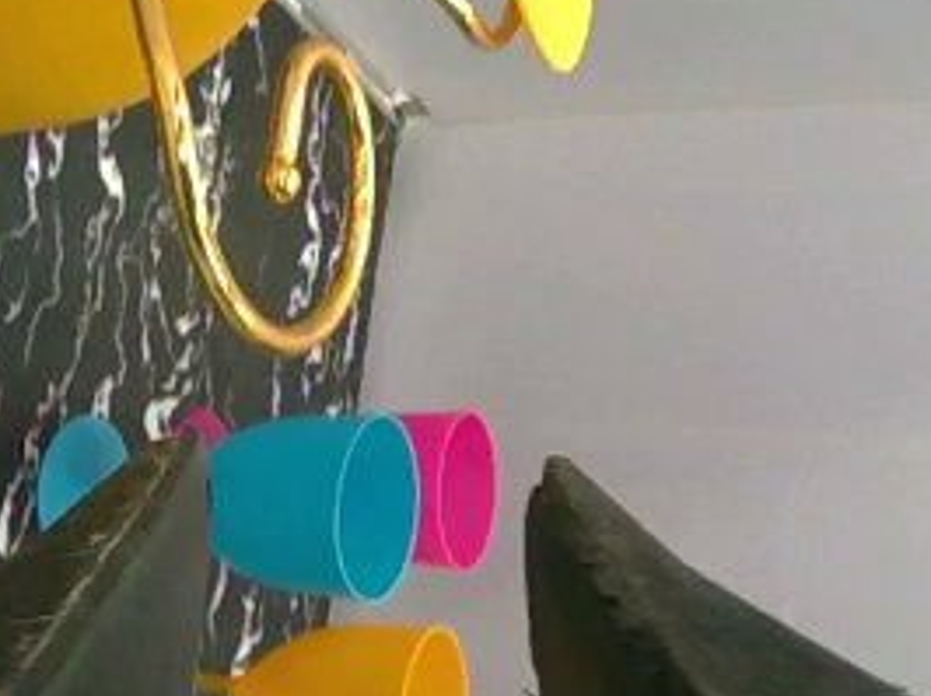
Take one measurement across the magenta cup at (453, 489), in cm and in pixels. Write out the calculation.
True size ≈ 8.2 cm
Edges: (445, 415), (463, 568)
Size in pixels = √((463 − 445)² + (568 − 415)²) = 154 px
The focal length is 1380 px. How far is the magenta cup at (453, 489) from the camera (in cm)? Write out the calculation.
Distance = focal length × true size / size in pixels = 1380 × 8.2 / 154 = 73.5 cm
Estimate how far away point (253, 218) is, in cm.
84.3
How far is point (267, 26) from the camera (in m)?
0.861
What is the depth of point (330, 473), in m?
0.589
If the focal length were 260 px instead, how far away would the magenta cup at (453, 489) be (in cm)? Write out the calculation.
Distance = focal length × true size / size in pixels = 260 × 8.2 / 154 = 13.8 cm
